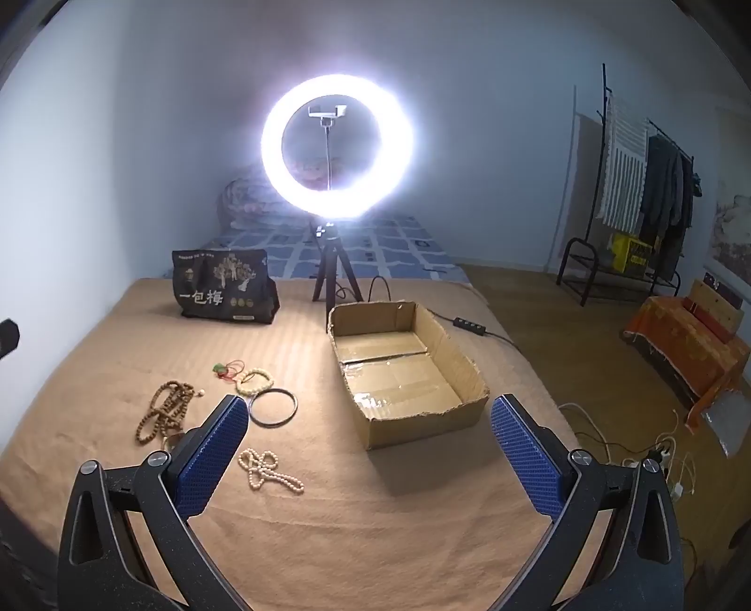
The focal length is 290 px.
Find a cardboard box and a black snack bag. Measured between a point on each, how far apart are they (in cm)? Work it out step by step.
Cardboard box: at (410, 382), depth: about 42.6 cm
Black snack bag: at (223, 285), depth: about 52.6 cm
Gap in the image plane: about 39.1 cm
Depth gap = 52.6 - 42.6 = 10.0 cm
Distance = sqrt(gap in the image plane^2 + depth gap^2) = sqrt(39.1^2 + 10.0^2) = 40.4 cm
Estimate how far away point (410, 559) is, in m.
0.20
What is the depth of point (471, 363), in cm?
38.4
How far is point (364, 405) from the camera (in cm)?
37.7
